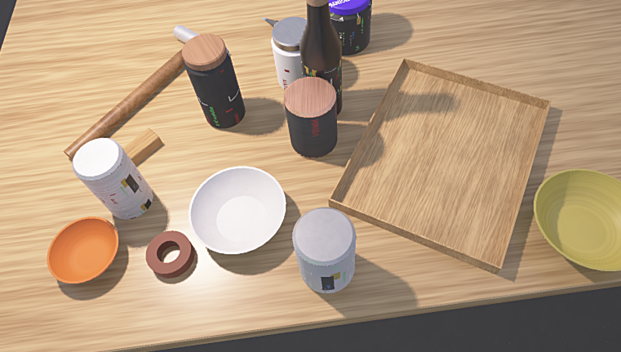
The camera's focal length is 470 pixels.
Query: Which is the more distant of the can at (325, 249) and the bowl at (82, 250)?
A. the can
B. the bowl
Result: B
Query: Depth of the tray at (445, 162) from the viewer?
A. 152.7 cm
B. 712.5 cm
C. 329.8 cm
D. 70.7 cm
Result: D
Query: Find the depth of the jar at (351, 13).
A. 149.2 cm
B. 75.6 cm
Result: B
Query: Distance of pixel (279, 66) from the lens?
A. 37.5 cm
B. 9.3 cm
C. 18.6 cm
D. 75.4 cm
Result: D
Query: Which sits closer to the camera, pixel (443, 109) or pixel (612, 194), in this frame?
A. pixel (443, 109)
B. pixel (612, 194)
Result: B
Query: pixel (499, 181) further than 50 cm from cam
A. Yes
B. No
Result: A
